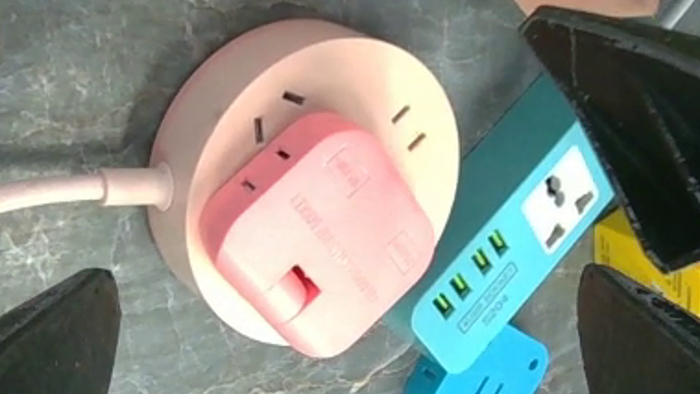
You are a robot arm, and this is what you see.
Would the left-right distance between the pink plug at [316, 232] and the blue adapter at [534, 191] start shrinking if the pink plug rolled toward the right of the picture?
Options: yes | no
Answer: yes
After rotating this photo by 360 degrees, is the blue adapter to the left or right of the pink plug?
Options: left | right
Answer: right
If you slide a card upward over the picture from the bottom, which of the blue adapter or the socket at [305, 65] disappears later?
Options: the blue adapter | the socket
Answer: the socket
